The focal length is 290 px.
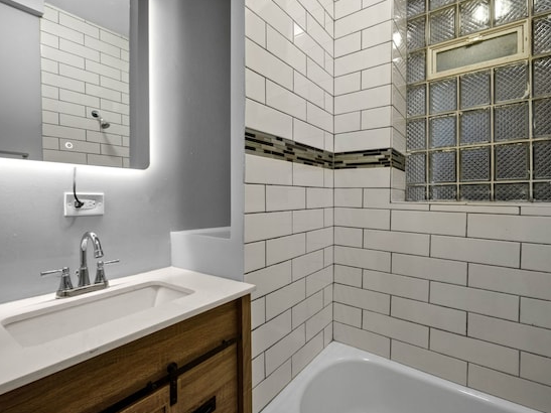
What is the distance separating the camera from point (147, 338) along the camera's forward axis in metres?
0.72

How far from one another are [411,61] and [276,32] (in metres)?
0.94

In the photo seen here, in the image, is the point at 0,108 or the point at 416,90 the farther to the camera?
the point at 416,90

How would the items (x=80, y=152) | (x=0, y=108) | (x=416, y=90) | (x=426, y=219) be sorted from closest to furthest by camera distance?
(x=0, y=108), (x=80, y=152), (x=426, y=219), (x=416, y=90)

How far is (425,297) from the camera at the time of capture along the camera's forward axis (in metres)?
1.43

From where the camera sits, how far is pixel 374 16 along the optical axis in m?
1.52

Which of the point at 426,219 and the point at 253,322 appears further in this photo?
the point at 426,219

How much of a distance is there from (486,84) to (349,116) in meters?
0.68

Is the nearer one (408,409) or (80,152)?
(80,152)

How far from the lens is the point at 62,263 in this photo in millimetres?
979

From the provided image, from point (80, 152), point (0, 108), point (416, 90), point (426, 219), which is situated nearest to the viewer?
point (0, 108)

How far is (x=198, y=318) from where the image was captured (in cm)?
86

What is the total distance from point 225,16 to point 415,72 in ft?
3.74

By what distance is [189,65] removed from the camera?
144 cm

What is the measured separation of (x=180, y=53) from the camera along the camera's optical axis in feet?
4.57

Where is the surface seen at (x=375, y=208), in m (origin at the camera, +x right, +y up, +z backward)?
(0.52, -0.01, -1.55)

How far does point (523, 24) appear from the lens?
1416 millimetres

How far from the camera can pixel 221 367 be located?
0.94 m

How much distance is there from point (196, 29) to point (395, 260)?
1.57m

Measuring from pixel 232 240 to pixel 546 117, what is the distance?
1.52 m

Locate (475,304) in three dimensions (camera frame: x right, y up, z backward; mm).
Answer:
(888, -437, -1322)

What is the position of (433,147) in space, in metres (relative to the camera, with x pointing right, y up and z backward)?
(0.88, 0.33, -1.65)

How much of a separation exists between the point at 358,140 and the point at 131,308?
1.33m
